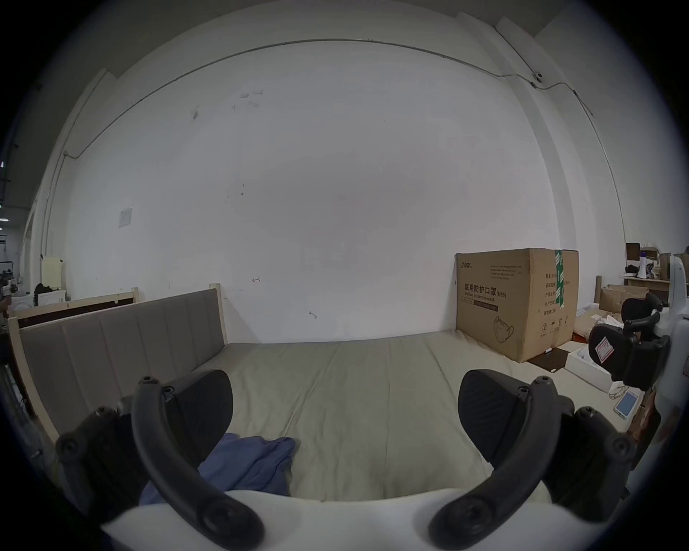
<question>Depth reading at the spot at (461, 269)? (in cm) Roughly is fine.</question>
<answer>The camera sees the spot at (461, 269) at a depth of 115 cm.</answer>
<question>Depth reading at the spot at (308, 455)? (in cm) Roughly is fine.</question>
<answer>The camera sees the spot at (308, 455) at a depth of 35 cm.</answer>
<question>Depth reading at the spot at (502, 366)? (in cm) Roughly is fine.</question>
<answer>The camera sees the spot at (502, 366) at a depth of 63 cm.</answer>
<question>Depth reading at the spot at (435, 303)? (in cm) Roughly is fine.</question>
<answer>The camera sees the spot at (435, 303) at a depth of 120 cm.</answer>
